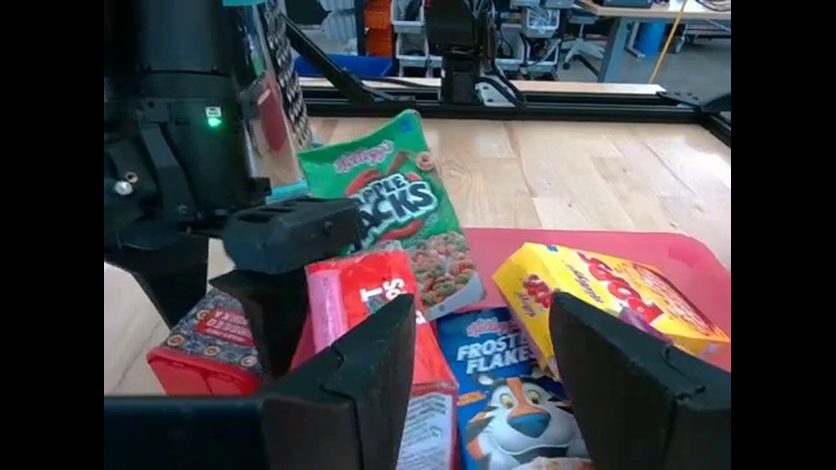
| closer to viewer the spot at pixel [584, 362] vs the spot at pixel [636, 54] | The spot at pixel [584, 362]. |
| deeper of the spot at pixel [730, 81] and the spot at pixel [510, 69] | The spot at pixel [730, 81]. |
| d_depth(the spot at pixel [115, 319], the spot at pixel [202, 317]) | 0.07 m. |
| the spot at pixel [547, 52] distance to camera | 2.01 m. |
